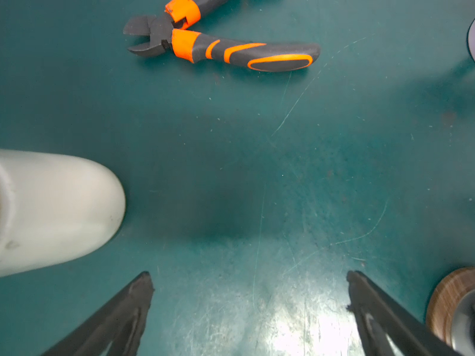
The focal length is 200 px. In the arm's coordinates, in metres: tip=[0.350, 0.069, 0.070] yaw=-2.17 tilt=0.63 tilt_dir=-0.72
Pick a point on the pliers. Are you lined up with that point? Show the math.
Pliers: pixel (194, 46)
Where the gripper would land if lowered vertically: (241, 256)
Error right in the image ≈ -0.037 m
Error up in the image ≈ 0.150 m
Image right, in the arm's axes = (cos(yaw), sin(yaw)) = (cos(-2.17), sin(-2.17)) = (-0.564, -0.826)
Image up, in the arm's axes = (-sin(yaw), cos(yaw)) = (0.826, -0.564)
Move = error right × image right + error up × image up = -0.037 × (-0.564, -0.826) + 0.150 × (0.826, -0.564) = (0.145, -0.054) m
Goal = tip + move = (0.350, 0.069) + (0.145, -0.054) = (0.495, 0.015) m
Distance to move = √(0.145² + (-0.054)²) = 0.155 m
Lined up (within 0.02 m)? 0.155 ≥ 0.02, so no
